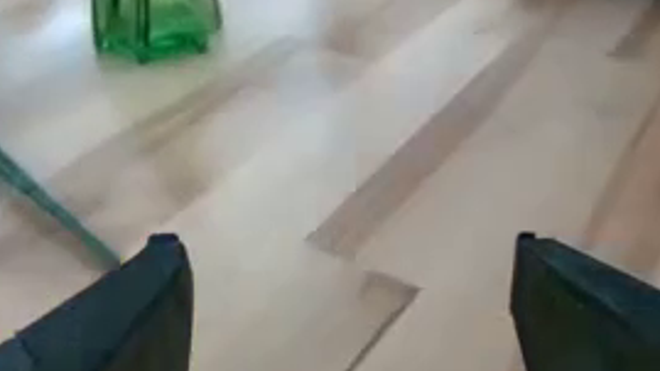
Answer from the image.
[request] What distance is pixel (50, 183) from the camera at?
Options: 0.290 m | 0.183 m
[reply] 0.290 m
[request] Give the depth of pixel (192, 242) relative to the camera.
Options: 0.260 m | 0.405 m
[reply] 0.260 m
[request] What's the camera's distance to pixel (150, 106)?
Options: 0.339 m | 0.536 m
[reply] 0.339 m
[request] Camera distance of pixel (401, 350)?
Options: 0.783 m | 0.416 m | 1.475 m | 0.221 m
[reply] 0.221 m
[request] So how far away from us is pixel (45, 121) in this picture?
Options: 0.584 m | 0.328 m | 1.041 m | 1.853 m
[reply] 0.328 m
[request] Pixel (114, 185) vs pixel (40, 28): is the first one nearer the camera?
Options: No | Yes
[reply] Yes
